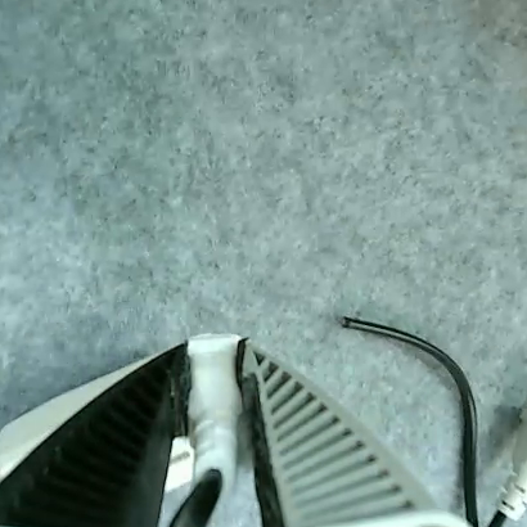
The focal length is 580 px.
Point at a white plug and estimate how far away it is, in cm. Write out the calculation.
Position in the image: (215, 402)
Opposite edges: (188, 413), (241, 413)
Span in pixels = 241 - 188 = 53 px
Real span ~ 1.1 cm
Depth = focal length * real span / span in pixels = 580 * 1.1 / 53 = 12.0 cm
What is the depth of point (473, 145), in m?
0.203
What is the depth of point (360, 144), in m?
0.186
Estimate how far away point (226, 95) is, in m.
0.166
